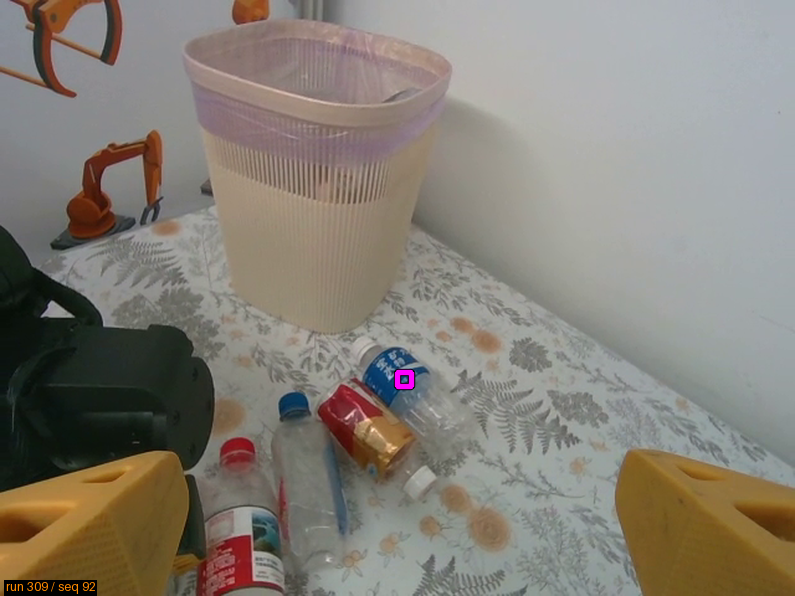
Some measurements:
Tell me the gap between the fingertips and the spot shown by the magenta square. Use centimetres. 41.7 cm
